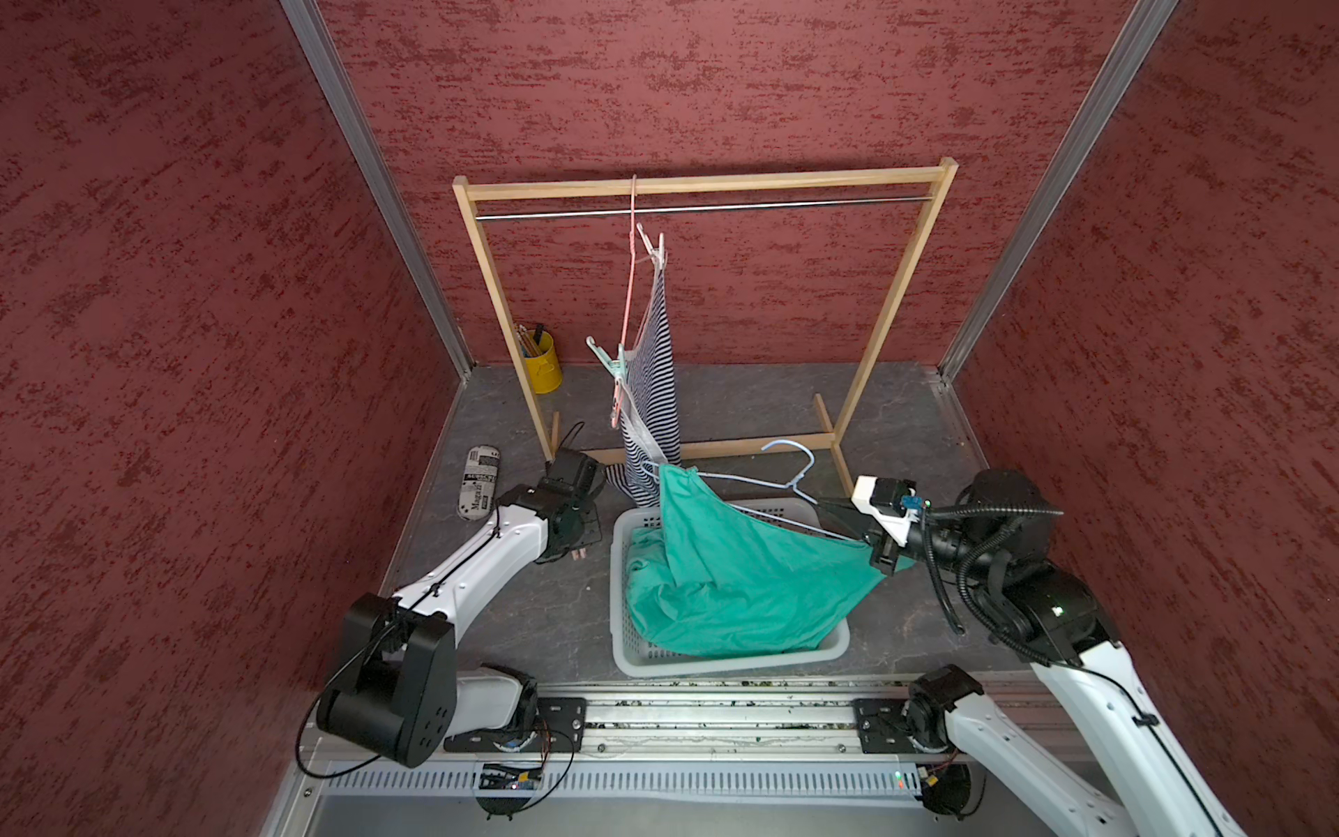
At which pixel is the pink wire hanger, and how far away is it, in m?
(615, 407), 0.592 m
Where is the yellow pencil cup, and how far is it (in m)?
(545, 377), 1.133 m
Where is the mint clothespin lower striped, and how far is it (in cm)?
(618, 367), 60.7 cm
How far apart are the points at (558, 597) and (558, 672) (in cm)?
12.1
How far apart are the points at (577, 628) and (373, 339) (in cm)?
62.6
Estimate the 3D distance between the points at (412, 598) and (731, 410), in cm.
80.3
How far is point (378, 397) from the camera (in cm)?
91.5
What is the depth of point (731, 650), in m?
0.805
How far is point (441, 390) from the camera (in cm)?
116.8
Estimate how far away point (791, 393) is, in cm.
119.2
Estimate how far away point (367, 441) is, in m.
0.891
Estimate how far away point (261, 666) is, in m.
0.671
